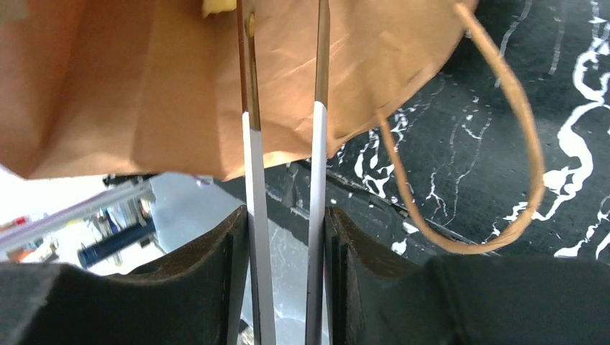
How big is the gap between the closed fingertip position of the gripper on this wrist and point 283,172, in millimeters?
263

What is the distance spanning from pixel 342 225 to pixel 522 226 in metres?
0.196

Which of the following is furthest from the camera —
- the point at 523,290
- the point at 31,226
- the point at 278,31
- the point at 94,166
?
the point at 31,226

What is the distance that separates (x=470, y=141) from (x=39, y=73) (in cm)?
29.7

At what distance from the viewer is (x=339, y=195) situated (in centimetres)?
35.8

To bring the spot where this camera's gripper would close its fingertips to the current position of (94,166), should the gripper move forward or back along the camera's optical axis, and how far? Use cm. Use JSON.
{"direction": "forward", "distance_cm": 3.8}

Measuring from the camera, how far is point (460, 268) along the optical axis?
3.5cm

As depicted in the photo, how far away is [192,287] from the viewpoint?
66mm

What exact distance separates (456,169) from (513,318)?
246 millimetres

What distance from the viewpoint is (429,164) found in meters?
0.267

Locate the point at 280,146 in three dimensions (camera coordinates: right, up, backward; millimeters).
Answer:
(-17, 20, -212)

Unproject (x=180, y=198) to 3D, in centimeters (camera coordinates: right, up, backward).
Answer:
(-27.5, -5.1, -68.8)

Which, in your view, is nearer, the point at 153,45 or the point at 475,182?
the point at 153,45

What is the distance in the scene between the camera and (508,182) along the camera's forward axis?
0.231m

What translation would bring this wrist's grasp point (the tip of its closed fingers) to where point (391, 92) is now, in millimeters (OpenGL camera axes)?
(61, 68, -42)

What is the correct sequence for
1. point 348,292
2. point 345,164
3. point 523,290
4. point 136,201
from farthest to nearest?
point 136,201, point 345,164, point 348,292, point 523,290

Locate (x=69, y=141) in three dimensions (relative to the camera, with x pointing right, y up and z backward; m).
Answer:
(-0.146, 0.021, -0.190)

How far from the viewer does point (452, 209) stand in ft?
0.885

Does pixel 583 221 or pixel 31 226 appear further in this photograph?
pixel 31 226

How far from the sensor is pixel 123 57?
8.41 inches

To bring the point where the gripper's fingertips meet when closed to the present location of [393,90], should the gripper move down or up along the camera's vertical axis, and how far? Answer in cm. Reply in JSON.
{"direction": "up", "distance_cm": 7.0}

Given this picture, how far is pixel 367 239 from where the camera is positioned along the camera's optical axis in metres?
0.100

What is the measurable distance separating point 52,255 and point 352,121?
1391 millimetres

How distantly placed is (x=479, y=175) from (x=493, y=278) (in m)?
0.239

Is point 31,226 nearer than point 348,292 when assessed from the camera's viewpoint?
No

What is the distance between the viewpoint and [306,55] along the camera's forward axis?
0.254 metres
